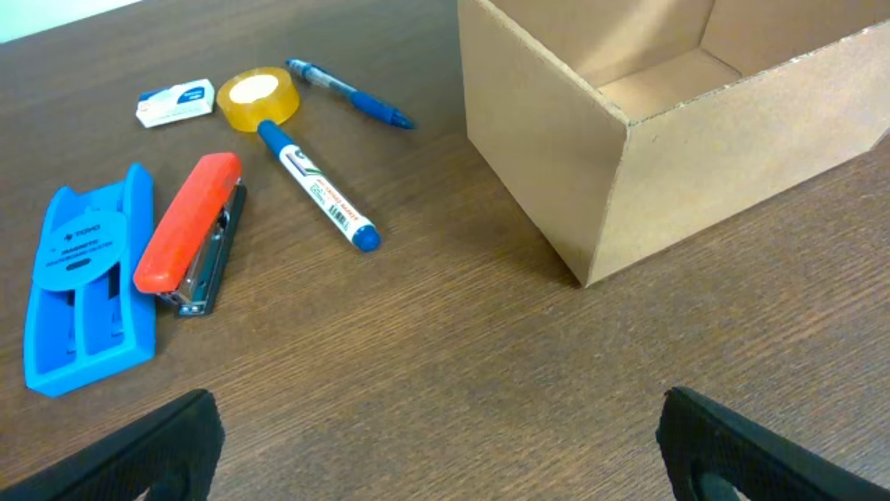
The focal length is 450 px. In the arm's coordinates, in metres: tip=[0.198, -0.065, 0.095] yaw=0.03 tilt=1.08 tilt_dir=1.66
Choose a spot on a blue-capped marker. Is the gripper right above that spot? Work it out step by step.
Blue-capped marker: pixel (356, 227)
Spot straight below the gripper: (472, 488)
Error right in the picture ~ -0.060 m
Error up in the picture ~ 0.127 m
Picture right, in the arm's axes = (cos(yaw), sin(yaw)) = (cos(0.03), sin(0.03)) = (1.000, 0.030)
Picture up, in the arm's axes = (-sin(yaw), cos(yaw)) = (-0.030, 1.000)
Move = error right * picture right + error up * picture up = -0.060 * (1.000, 0.030) + 0.127 * (-0.030, 1.000) = (-0.064, 0.125) m
Target = tip + move = (0.198, -0.065) + (-0.064, 0.125) = (0.134, 0.060) m
Distance to move = sqrt((-0.064)**2 + 0.125**2) = 0.140 m
Lined up (within 0.02 m)? 0.140 >= 0.02, so no
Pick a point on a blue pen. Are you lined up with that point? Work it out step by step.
Blue pen: pixel (376, 109)
Spot straight below the gripper: (472, 488)
Error right in the picture ~ -0.061 m
Error up in the picture ~ 0.236 m
Picture right, in the arm's axes = (cos(yaw), sin(yaw)) = (cos(0.03), sin(0.03)) = (1.000, 0.030)
Picture up, in the arm's axes = (-sin(yaw), cos(yaw)) = (-0.030, 1.000)
Move = error right * picture right + error up * picture up = -0.061 * (1.000, 0.030) + 0.236 * (-0.030, 1.000) = (-0.068, 0.234) m
Target = tip + move = (0.198, -0.065) + (-0.068, 0.234) = (0.130, 0.169) m
Distance to move = sqrt((-0.068)**2 + 0.234**2) = 0.244 m
Lined up (within 0.02 m)? 0.244 >= 0.02, so no
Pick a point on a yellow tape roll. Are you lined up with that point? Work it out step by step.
Yellow tape roll: pixel (257, 96)
Spot straight below the gripper: (472, 488)
Error right in the picture ~ -0.146 m
Error up in the picture ~ 0.247 m
Picture right, in the arm's axes = (cos(yaw), sin(yaw)) = (cos(0.03), sin(0.03)) = (1.000, 0.030)
Picture up, in the arm's axes = (-sin(yaw), cos(yaw)) = (-0.030, 1.000)
Move = error right * picture right + error up * picture up = -0.146 * (1.000, 0.030) + 0.247 * (-0.030, 1.000) = (-0.153, 0.243) m
Target = tip + move = (0.198, -0.065) + (-0.153, 0.243) = (0.045, 0.178) m
Distance to move = sqrt((-0.153)**2 + 0.243**2) = 0.287 m
Lined up (within 0.02 m)? 0.287 >= 0.02, so no
